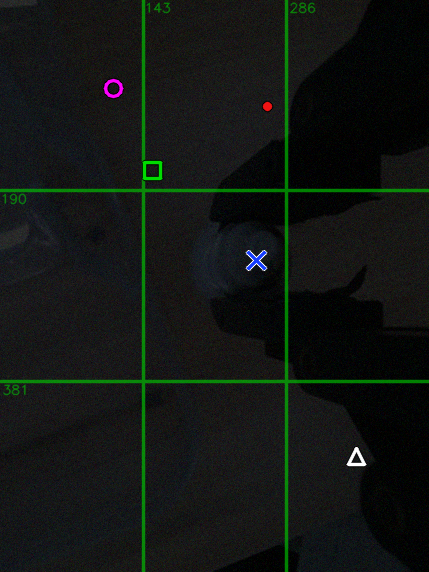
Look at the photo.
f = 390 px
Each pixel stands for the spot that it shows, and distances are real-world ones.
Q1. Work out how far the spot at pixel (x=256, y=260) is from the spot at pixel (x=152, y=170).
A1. 0.210 m

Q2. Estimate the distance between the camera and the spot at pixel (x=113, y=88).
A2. 0.289 m

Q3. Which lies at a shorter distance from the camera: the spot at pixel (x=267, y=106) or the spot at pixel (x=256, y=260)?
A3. The spot at pixel (x=256, y=260)

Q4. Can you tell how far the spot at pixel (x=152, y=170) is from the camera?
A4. 0.281 m

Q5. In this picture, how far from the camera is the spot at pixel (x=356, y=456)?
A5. 0.258 m

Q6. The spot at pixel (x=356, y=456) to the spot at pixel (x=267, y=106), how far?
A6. 0.257 m

